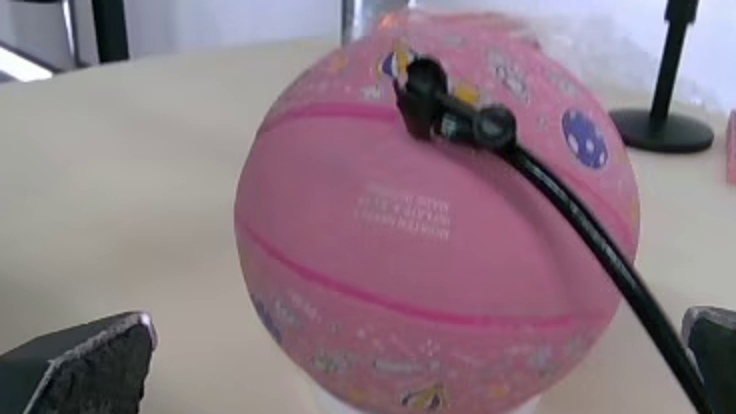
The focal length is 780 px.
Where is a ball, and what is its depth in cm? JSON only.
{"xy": [413, 273], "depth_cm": 27.1}
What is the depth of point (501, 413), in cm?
32.0
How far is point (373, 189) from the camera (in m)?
0.270
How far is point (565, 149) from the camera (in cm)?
27.8
